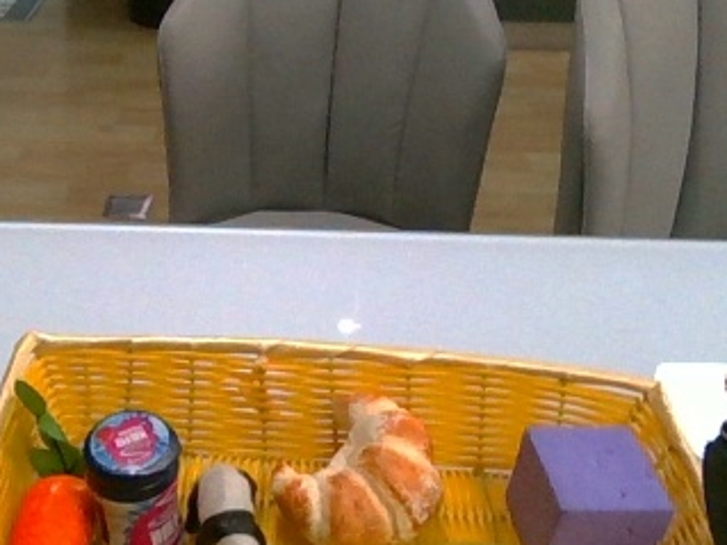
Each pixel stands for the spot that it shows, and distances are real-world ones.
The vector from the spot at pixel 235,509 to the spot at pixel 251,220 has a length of 81.7 cm.
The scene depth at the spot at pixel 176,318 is 69.2 cm.
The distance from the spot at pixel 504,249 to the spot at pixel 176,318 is 30.0 cm.
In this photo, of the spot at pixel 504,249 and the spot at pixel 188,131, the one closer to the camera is the spot at pixel 504,249.
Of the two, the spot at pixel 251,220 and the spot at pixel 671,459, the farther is the spot at pixel 251,220.
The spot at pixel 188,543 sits 48.9 cm from the camera.
